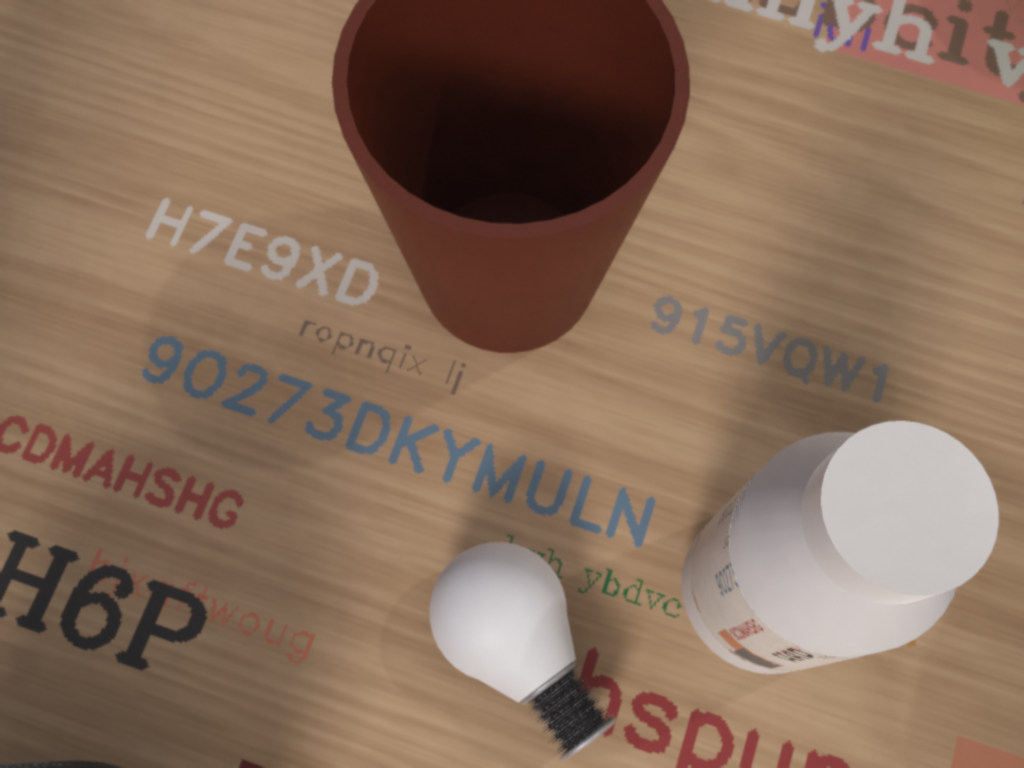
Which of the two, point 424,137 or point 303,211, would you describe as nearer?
point 424,137

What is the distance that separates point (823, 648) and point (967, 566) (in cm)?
4.0

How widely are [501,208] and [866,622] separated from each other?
0.163 m

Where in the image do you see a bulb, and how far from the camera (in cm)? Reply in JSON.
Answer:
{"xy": [516, 637], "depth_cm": 25.3}

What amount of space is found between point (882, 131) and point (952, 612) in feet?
0.465

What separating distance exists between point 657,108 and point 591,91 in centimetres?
3.3

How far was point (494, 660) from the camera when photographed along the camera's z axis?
255 millimetres

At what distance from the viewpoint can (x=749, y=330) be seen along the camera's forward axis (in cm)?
31.0

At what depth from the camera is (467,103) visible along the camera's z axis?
0.278 metres

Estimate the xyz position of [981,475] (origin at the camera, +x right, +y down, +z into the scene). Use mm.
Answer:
(80, 16, 188)

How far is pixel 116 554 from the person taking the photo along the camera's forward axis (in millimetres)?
289

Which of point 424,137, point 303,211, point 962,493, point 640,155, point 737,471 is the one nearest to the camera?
point 962,493

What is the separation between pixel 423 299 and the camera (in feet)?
1.023

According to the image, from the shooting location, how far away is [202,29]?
33.8cm

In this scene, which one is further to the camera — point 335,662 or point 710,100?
point 710,100

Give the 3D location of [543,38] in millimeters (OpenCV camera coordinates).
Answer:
(7, -81, 258)

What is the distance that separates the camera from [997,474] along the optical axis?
0.978ft

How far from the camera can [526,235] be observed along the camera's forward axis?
211 millimetres
